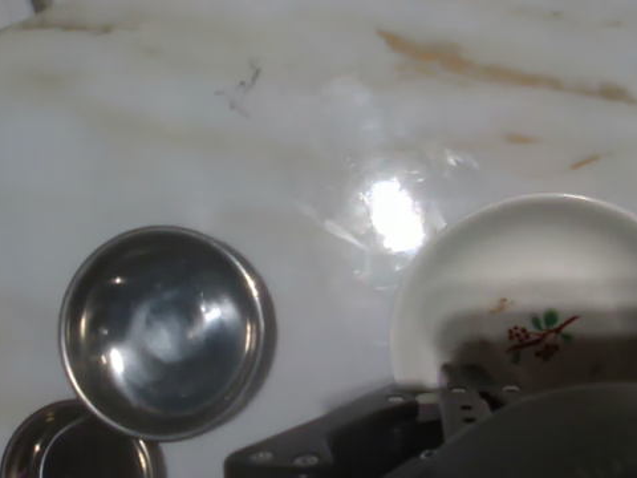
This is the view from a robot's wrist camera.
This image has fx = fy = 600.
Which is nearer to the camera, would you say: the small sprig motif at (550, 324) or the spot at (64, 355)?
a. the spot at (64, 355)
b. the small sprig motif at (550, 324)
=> b. the small sprig motif at (550, 324)
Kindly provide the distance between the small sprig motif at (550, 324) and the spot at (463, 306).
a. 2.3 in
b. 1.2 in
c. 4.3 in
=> b. 1.2 in
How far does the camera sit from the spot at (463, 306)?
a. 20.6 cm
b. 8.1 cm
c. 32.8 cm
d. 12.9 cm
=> a. 20.6 cm
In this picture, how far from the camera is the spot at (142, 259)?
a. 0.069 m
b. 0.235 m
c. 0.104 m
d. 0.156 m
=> b. 0.235 m
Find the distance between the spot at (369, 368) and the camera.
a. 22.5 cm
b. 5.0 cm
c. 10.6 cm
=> a. 22.5 cm
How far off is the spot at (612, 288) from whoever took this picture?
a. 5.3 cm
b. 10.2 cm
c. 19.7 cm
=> c. 19.7 cm
